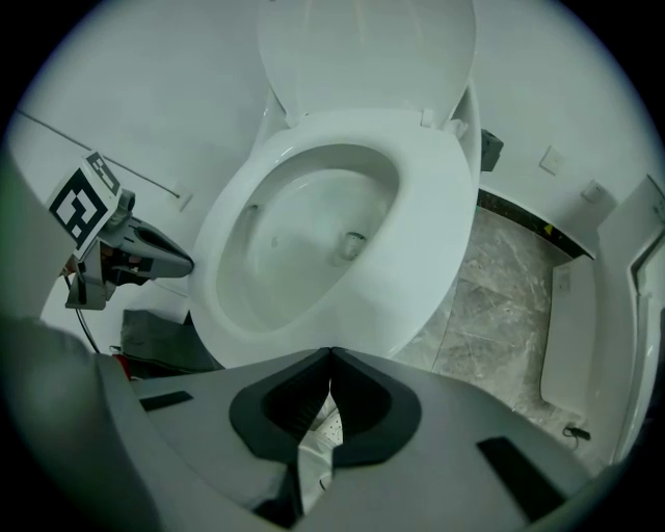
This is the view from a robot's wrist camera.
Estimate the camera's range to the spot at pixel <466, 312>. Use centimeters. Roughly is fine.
I'd estimate 42 centimeters.

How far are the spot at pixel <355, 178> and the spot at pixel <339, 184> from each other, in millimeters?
That's roughly 40 millimeters.

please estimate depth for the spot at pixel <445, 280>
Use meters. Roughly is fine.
Maybe 0.11 meters.

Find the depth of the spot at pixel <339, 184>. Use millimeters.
Maybe 315 millimeters.

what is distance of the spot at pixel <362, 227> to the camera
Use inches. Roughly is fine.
Roughly 15 inches.

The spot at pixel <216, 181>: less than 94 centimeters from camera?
Yes.

